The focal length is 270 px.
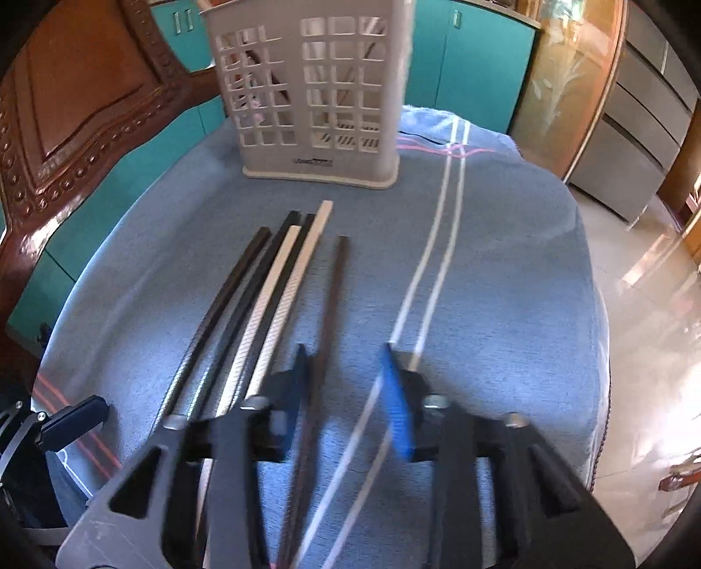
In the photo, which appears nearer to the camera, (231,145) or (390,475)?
(390,475)

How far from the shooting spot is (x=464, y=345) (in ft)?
0.42

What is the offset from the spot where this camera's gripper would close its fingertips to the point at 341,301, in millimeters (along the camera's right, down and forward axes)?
(-4, -27, 15)

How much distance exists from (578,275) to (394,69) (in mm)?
187

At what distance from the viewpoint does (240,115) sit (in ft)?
0.54

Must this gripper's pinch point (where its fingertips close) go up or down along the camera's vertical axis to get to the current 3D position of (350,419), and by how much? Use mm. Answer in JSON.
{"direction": "down", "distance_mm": 24}

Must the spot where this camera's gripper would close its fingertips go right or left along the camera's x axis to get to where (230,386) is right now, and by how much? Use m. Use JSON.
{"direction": "left", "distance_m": 0.057}

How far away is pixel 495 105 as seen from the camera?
1.02 meters

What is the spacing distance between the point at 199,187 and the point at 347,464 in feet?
0.76

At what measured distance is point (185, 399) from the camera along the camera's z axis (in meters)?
0.11

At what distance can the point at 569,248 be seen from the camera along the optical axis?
6.05 inches

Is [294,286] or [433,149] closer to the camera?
[294,286]

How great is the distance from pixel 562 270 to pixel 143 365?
0.28m

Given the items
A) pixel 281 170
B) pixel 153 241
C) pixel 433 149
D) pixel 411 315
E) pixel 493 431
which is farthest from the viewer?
pixel 433 149

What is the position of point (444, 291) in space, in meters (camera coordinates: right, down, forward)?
(0.056, 0.004, 0.147)

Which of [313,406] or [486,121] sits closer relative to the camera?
[313,406]

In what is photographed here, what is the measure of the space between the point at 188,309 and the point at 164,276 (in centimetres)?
3.8

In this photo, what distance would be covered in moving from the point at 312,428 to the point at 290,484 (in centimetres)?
3.0

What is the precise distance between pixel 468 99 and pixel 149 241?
1517 millimetres

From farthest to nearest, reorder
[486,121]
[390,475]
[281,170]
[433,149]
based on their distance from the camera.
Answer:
[486,121], [433,149], [281,170], [390,475]

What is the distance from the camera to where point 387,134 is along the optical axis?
16.4cm

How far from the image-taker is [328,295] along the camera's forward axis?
0.15m

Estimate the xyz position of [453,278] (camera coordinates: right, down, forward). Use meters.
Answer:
(0.063, -0.004, 0.151)

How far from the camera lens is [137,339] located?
0.13m

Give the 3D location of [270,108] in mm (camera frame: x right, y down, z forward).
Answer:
(-54, -125, 157)

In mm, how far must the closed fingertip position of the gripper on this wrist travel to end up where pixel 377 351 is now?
14

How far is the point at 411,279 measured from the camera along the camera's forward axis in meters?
0.15
